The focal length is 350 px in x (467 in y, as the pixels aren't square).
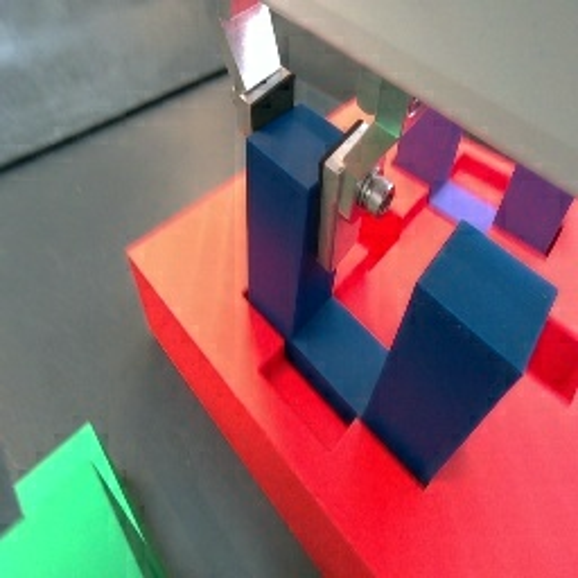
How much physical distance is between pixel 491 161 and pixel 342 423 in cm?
19.3

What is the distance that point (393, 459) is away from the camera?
0.13 metres

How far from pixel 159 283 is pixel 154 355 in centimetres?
5.7

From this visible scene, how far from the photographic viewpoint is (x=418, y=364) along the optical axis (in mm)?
111

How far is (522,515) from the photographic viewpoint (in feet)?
0.41

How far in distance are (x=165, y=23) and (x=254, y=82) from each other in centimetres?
36.6

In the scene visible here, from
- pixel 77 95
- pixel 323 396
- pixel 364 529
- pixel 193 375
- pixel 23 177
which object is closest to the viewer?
pixel 364 529

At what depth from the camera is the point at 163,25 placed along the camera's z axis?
16.32 inches

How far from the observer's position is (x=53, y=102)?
34.9 centimetres

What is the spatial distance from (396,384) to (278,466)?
0.05m

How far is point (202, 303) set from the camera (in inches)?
6.88

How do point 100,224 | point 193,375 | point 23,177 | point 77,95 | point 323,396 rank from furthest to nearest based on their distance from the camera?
1. point 77,95
2. point 23,177
3. point 100,224
4. point 193,375
5. point 323,396

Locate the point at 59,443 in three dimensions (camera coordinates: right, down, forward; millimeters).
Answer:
(-122, 64, 191)

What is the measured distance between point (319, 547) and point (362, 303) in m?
0.09

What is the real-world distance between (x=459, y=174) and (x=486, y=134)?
21.6cm

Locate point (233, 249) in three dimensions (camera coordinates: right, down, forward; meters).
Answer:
(-0.027, -0.016, 0.196)

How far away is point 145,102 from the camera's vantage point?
39.8 cm

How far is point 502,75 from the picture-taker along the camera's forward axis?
0.198ft

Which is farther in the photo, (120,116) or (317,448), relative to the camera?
(120,116)

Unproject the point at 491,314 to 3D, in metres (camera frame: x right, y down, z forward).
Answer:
(0.057, 0.005, 0.095)

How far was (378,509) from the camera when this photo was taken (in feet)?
0.41

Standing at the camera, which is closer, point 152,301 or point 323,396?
point 323,396

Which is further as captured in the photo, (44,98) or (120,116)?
(120,116)
